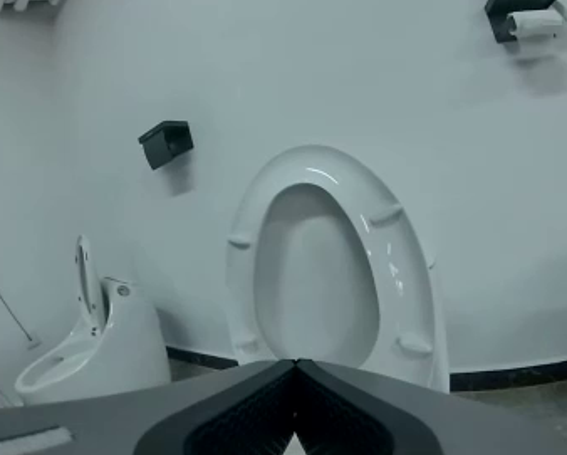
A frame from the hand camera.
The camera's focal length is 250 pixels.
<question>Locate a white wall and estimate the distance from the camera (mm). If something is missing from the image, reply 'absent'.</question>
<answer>(433,69), 506 mm</answer>
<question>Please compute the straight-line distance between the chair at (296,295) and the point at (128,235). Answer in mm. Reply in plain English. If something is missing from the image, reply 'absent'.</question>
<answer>absent</answer>
